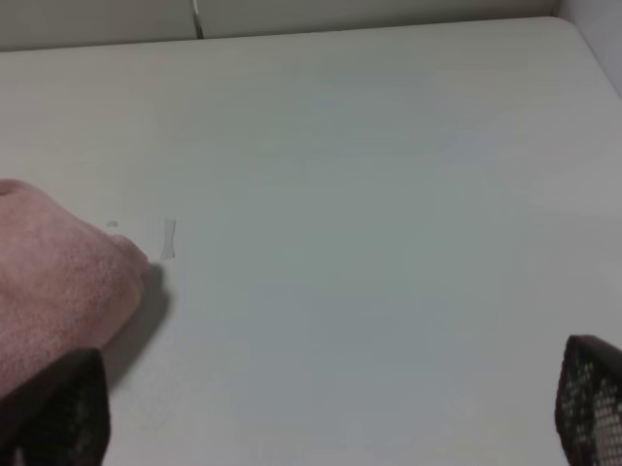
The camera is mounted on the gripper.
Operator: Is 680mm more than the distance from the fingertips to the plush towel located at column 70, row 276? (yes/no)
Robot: Yes.
